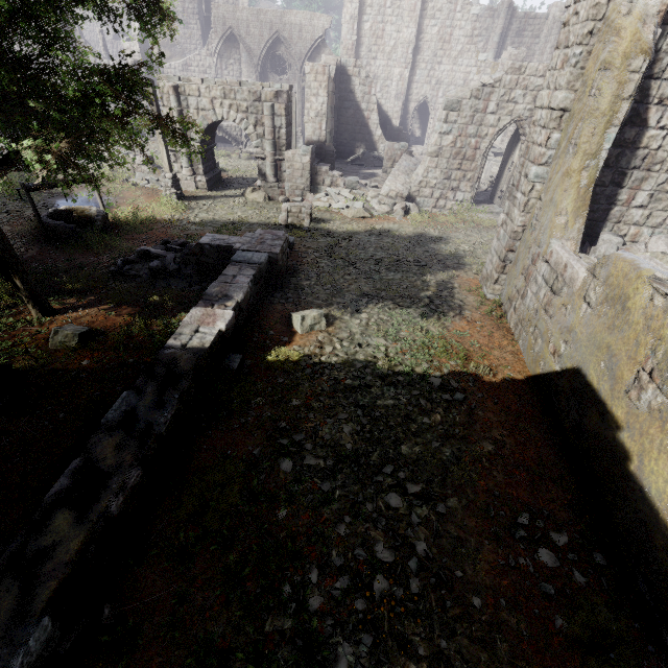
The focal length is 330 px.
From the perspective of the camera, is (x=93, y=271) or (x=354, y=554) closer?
(x=354, y=554)

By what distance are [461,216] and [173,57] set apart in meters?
40.2

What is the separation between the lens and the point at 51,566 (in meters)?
3.25

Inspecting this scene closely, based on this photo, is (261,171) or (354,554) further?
(261,171)

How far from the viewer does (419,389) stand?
6.69 m

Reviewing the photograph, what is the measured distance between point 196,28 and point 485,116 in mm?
38132

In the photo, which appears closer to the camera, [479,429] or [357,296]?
[479,429]

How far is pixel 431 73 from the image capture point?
2984cm

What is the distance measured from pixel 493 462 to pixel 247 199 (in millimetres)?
17185

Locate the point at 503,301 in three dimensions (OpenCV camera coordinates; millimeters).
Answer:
(4808, -932, 9469)

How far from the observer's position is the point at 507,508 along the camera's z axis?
4.79m

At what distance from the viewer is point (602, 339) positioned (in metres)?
5.16

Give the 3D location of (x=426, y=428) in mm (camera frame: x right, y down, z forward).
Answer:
(1633, 1670, 5906)

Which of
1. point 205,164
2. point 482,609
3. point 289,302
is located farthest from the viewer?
point 205,164

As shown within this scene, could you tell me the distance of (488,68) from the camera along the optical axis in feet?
95.5

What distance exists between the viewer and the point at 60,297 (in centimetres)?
869

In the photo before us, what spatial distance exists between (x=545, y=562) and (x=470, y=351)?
4.39 m

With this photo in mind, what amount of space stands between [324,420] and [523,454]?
132 inches

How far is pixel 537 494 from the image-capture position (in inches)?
196

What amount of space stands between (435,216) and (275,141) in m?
8.91

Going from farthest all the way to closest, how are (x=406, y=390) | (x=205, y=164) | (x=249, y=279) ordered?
(x=205, y=164), (x=249, y=279), (x=406, y=390)

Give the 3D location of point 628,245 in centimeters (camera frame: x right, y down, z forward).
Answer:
(677, -202, 766)

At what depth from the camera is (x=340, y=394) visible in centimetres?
649
